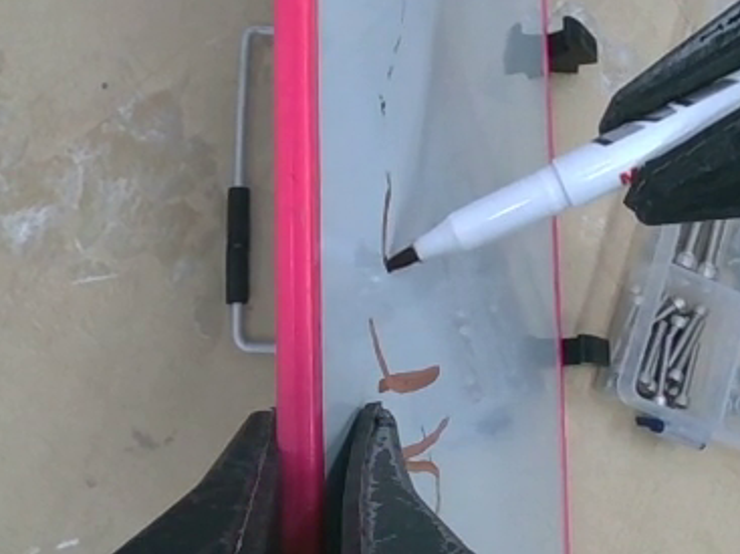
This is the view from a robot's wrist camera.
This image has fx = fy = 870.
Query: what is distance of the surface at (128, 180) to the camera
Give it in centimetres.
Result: Around 39.0 centimetres.
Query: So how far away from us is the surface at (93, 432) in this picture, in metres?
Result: The camera is 0.372 metres from the surface at (93, 432).
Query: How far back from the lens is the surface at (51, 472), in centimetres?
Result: The surface at (51, 472) sits about 36.6 centimetres away.
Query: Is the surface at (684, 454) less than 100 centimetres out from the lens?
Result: yes
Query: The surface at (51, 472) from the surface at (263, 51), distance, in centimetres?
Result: ~21.3 centimetres
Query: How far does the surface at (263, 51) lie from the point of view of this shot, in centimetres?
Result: Looks like 41.1 centimetres.
